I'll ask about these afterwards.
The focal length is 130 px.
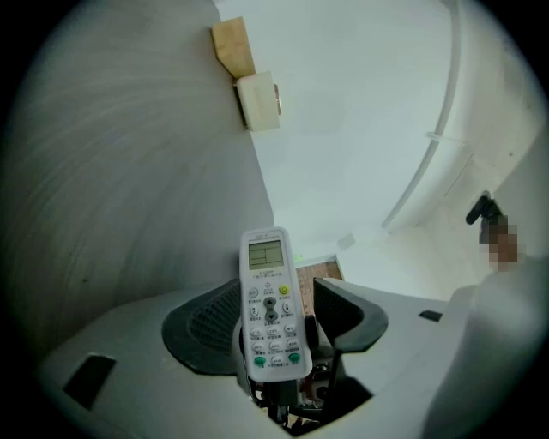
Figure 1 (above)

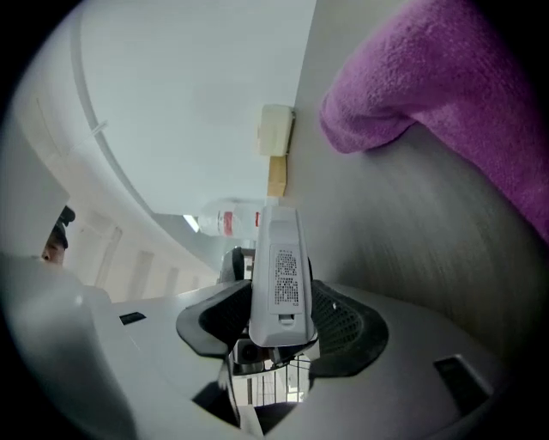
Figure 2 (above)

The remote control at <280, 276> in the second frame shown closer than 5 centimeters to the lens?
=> No.
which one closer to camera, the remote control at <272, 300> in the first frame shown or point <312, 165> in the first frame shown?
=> remote control at <272, 300> in the first frame shown
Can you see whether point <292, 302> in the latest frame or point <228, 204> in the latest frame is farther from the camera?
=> point <228, 204> in the latest frame
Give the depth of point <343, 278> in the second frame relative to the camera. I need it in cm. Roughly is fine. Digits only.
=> 11
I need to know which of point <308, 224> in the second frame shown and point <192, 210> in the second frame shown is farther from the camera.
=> point <192, 210> in the second frame shown
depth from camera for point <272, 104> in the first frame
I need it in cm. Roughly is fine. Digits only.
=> 36
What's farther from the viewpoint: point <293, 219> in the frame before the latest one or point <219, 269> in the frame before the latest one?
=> point <293, 219> in the frame before the latest one
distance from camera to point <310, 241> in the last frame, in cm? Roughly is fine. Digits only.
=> 22
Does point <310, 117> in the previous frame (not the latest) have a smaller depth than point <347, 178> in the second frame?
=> No.
